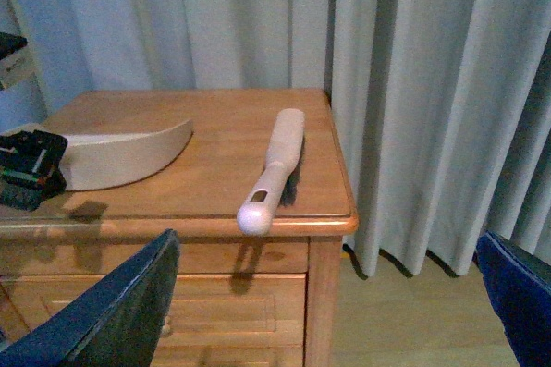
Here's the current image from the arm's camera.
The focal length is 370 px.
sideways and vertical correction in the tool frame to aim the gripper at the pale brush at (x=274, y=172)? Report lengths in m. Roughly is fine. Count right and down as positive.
-0.03, 0.11
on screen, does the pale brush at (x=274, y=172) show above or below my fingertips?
above
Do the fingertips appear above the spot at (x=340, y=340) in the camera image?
yes
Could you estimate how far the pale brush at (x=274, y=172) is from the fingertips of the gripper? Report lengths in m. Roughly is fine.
0.24
